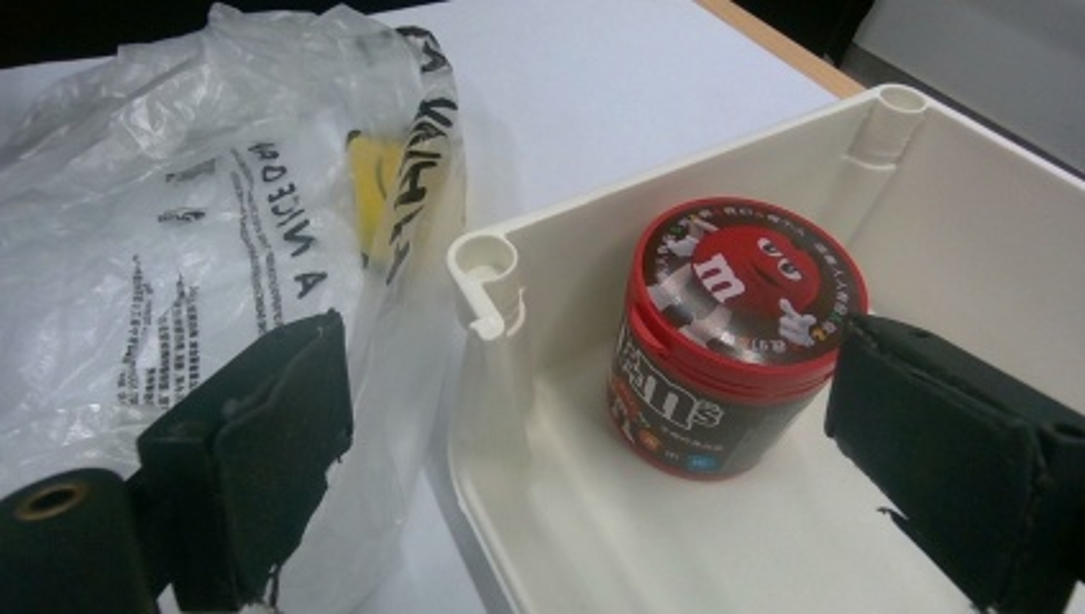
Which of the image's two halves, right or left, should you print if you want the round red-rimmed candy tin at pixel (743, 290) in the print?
Right.
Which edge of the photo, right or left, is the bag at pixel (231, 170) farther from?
Right.
